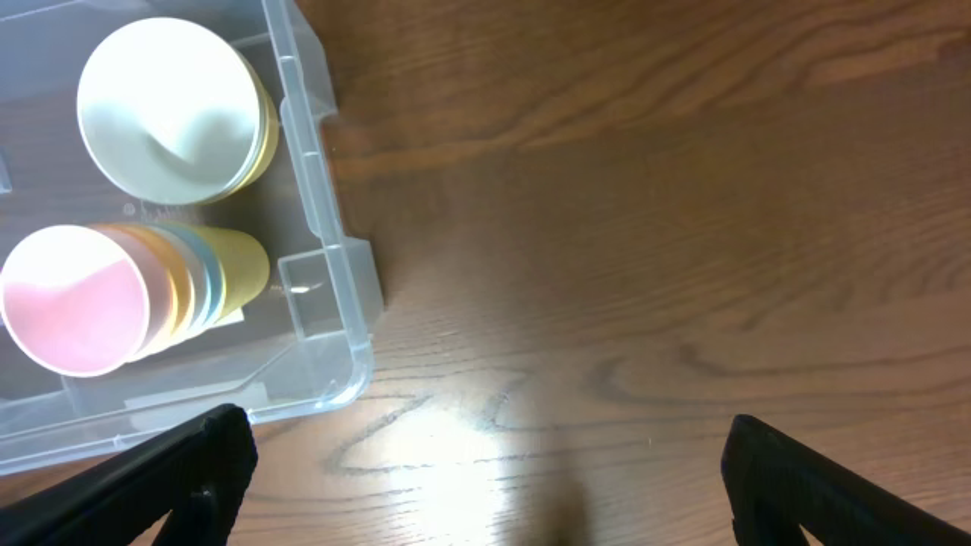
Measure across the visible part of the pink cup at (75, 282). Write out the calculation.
Actual span ≈ 7.5 cm
Edges: (75, 226), (75, 375)
Apparent span = 375 - 226 = 149 px
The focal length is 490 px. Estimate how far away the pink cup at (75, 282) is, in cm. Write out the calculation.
Depth = focal length × actual span / apparent span = 490 × 7.5 / 149 = 24.7 cm
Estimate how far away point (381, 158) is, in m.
0.391
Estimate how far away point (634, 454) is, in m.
0.413
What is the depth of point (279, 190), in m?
0.393
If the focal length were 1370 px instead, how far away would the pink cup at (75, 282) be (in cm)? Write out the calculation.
Depth = focal length × actual span / apparent span = 1370 × 7.5 / 149 = 69.0 cm
